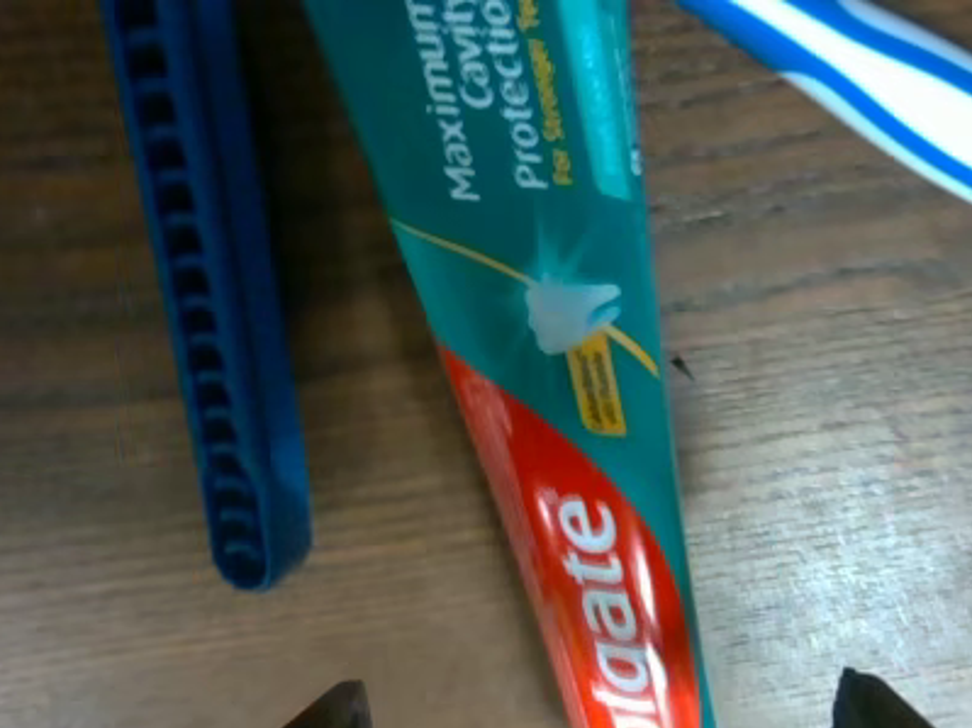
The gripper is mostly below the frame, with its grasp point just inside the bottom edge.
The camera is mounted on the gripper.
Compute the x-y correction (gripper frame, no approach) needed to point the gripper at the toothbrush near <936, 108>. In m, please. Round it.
Right: 0.04 m, up: 0.07 m
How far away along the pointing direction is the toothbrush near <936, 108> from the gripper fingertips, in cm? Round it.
3 cm
